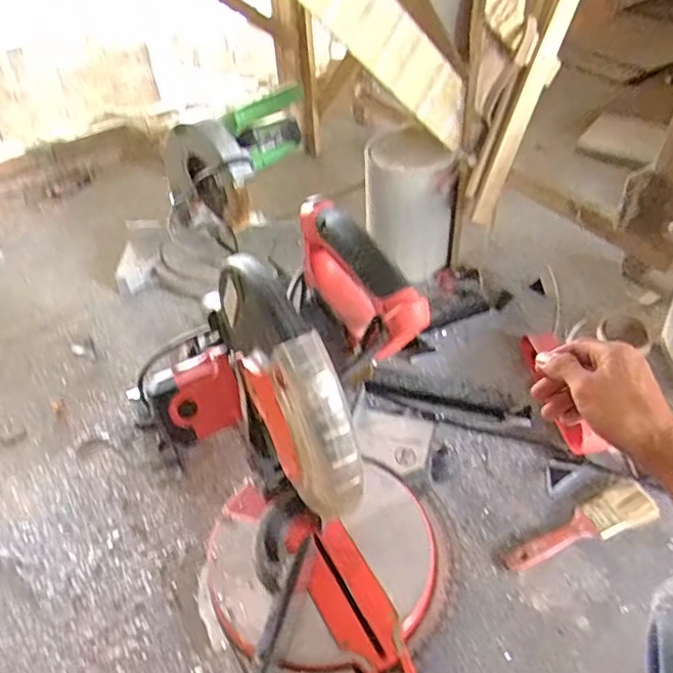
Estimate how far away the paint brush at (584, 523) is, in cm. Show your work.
Opposite edges: (503, 557), (652, 498)
Actual size across the view ~ 21.5 cm
Apparent size = sqrt((652 - 503)**2 + (557 - 498)**2) = 160 px
Focal length ~ 620 px
Depth = focal length * actual size / apparent size = 620 * 21.5 / 160 = 83.3 cm
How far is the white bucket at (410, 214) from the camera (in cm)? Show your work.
Opposite edges: (411, 125), (411, 283)
Actual size across the view ~ 28.9 cm
Apparent size = 283 - 125 = 158 px
Depth = focal length * actual size / apparent size = 620 * 28.9 / 158 = 113.4 cm
